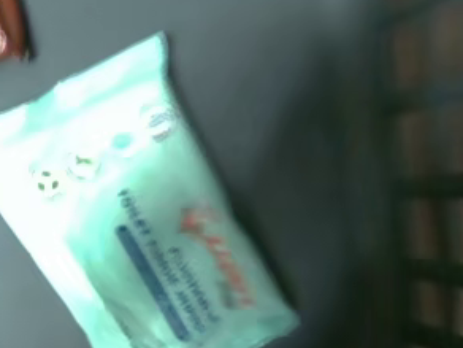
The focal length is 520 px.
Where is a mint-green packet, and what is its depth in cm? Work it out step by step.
Location: (86, 162)
Edge pixels: (46, 277), (223, 191)
Span in the image = √((223 − 46)² + (277 − 191)²) = 197 px
True span ≈ 7.4 cm
Distance = focal length × true span / span in the image = 520 × 7.4 / 197 = 19.5 cm
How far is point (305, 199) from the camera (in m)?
0.22
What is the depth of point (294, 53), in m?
0.21
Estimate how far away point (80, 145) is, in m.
0.19
